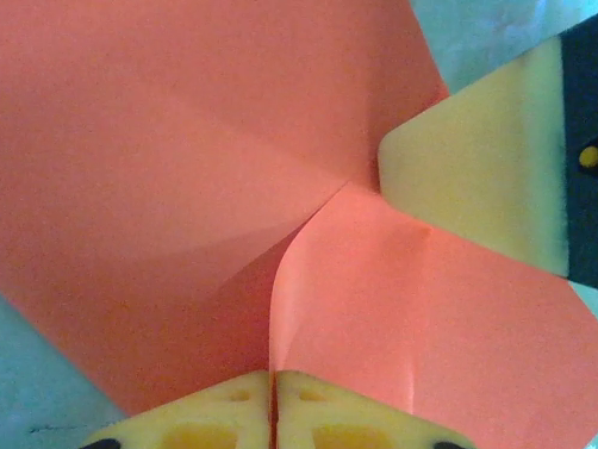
Q1. Camera distance of the paper at (125, 136)? Roughly is fine.
A1. 75 mm.

Q2. Camera distance of pixel (508, 312)? Roughly is fine.
A2. 132 mm.

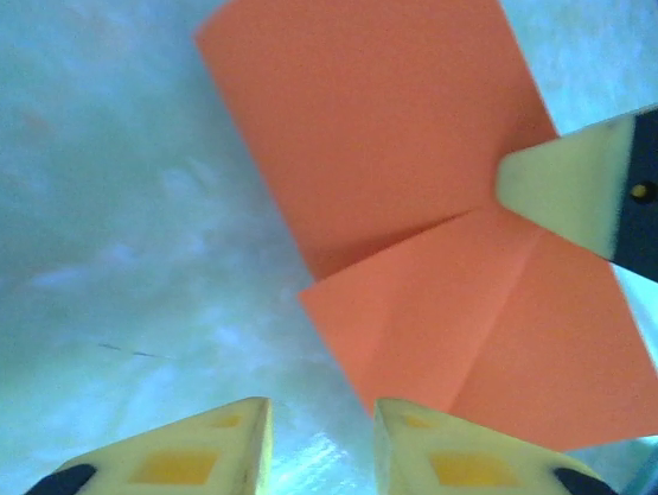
Q3. Camera distance of the paper at (411, 200)? Roughly is fine.
A3. 158 mm.

Q4. Camera distance of pixel (225, 382)? Roughly is fine.
A4. 191 mm.

